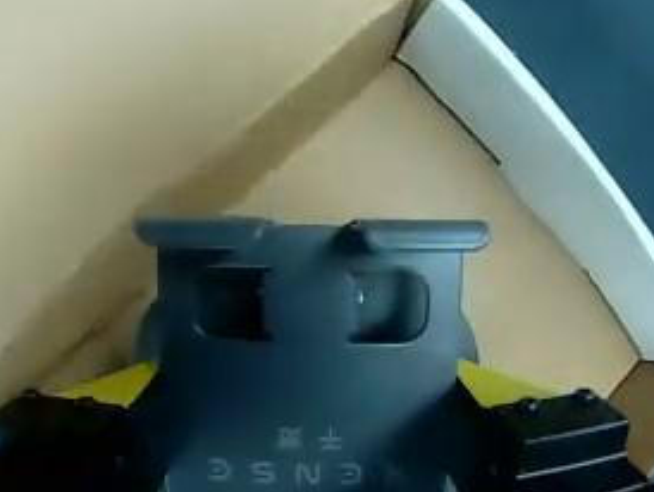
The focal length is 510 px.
Operator: Pixel <125, 285>: more than 20 cm from the lens or not? Reply YES or NO.
Robot: NO
Operator: Which is more close to camera, pixel <569, 37> or pixel <44, 433>?
Robot: pixel <44, 433>
Operator: Could you estimate how far pixel <528, 464> is from the camera?
Robot: roughly 7.0 cm
Operator: camera to pixel <344, 106> distance pls
Robot: roughly 14.7 cm
Operator: Looking at this photo, what's the depth of pixel <495, 139>?
Robot: roughly 14.5 cm
Operator: Report the depth value at pixel <144, 304>.
Robot: roughly 14.3 cm
